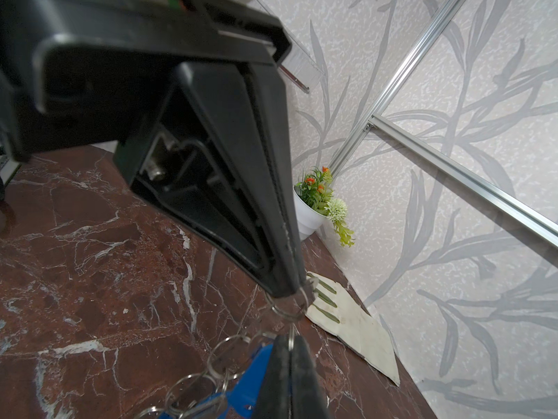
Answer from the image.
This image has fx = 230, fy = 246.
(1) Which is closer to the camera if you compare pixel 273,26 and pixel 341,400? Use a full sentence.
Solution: Weighing pixel 273,26 against pixel 341,400 for camera distance, the nearer is pixel 273,26.
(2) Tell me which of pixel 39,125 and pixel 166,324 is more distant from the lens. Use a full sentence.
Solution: Comparing how far pixel 39,125 and pixel 166,324 are from the camera, the farther is pixel 166,324.
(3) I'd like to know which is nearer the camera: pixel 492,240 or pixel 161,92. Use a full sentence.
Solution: Between pixel 492,240 and pixel 161,92, the one closer to the camera is pixel 161,92.
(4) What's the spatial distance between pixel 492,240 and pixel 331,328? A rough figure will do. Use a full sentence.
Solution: Pixel 331,328 lies at a distance from pixel 492,240 of about 394 mm.
